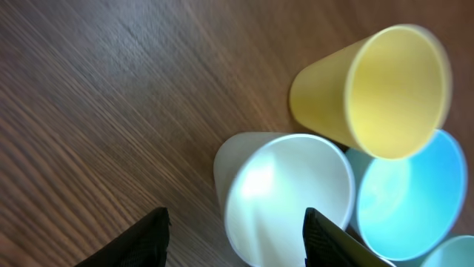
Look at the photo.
### Were the yellow cup dragged directly toward the gripper, would it drift left or right in this view?
left

### Reading the photo right to left like a line of Arabic text, do you come to the yellow cup after or before the photo's centre?
before

### For a grab at the centre of this view, which way should the robot correct to get the blue bowl located at x=412, y=188, left or right?
right

